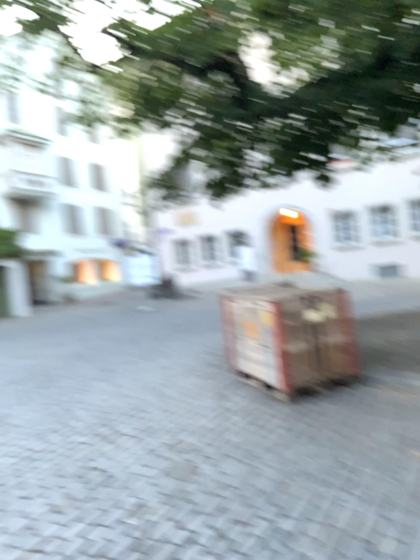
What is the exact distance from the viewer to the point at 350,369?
172 inches

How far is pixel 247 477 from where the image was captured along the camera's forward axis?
295 cm

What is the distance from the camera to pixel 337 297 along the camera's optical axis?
14.6 feet

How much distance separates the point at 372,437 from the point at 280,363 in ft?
4.06

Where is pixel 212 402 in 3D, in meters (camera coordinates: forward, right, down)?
(4.51, 0.03, 1.23)

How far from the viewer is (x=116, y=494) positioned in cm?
293

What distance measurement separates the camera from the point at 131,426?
406 cm

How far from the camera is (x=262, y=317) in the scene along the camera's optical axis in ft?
15.1

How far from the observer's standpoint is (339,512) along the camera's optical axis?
2.44 metres

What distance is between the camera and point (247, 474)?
117 inches

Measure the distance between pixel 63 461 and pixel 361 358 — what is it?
2.75m

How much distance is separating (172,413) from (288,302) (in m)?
1.53

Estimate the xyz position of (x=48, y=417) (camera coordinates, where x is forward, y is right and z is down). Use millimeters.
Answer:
(4395, -1502, 1344)

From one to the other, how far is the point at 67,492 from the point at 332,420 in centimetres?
208

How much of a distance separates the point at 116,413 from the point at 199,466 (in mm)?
1448

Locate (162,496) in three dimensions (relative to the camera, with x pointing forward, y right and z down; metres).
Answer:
(2.83, -0.28, 1.34)

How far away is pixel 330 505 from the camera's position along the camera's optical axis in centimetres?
252
